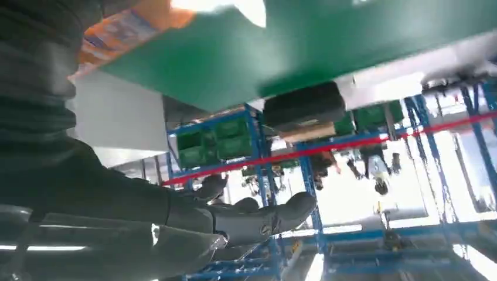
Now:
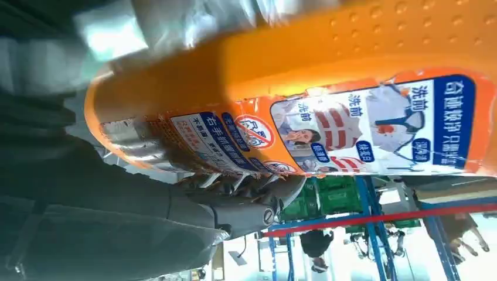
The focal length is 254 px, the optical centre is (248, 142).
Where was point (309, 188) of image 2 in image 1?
[208, 137]
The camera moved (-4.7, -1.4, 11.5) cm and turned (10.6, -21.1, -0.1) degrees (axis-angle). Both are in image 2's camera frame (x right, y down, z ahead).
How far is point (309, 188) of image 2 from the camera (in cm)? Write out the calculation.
Match in image 1: (208, 137)
Lens distortion: small
Without the rotation = (208, 137) rotated by (-10.6, 21.1, 0.1) degrees = (303, 185)
Disparity in x = 303 − 309 = -6 px, too small to triangulate
Depth ≈ 297.0 cm
